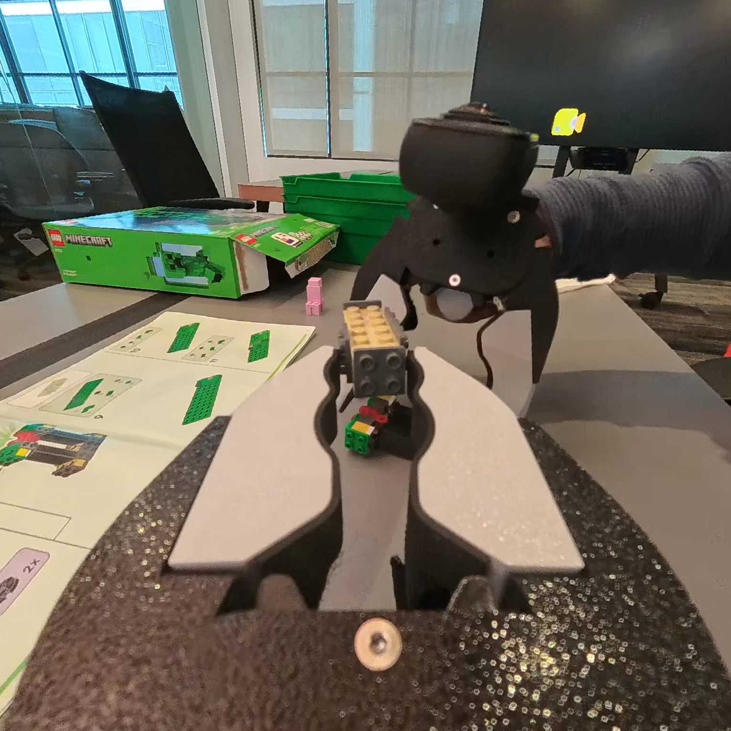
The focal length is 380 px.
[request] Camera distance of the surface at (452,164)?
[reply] Roughly 130 millimeters.
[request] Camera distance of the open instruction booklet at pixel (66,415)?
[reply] Roughly 272 millimeters.
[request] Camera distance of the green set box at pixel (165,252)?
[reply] Roughly 480 millimeters.
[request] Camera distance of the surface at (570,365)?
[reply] Roughly 358 millimeters.
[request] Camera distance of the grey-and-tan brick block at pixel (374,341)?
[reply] Roughly 121 millimeters.
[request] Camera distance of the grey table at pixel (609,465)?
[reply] Roughly 240 millimeters.
